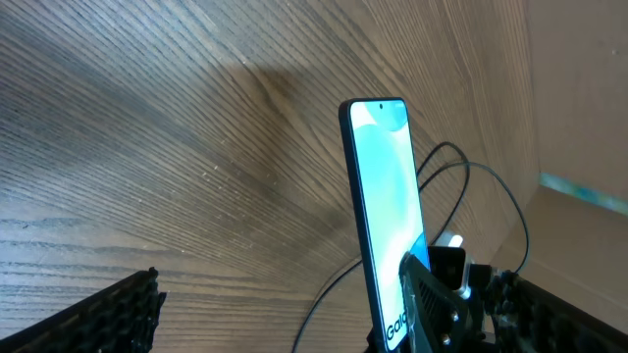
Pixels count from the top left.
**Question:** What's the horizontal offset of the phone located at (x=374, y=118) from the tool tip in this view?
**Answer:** My estimate is 1.5 inches to the right.

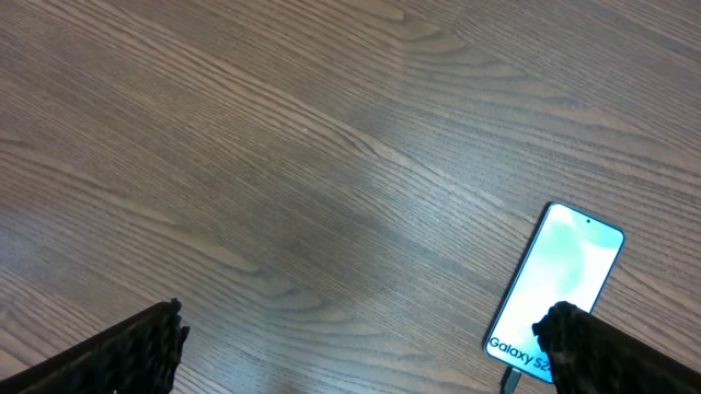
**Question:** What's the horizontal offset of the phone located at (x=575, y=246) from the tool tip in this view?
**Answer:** My estimate is 8.2 inches to the right.

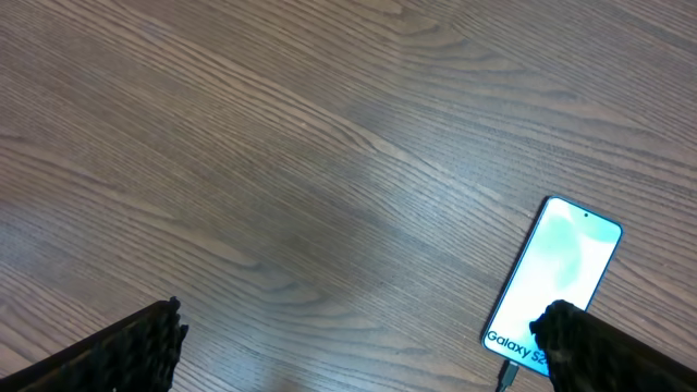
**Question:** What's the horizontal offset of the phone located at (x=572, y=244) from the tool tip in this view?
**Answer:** My estimate is 8.2 inches to the right.

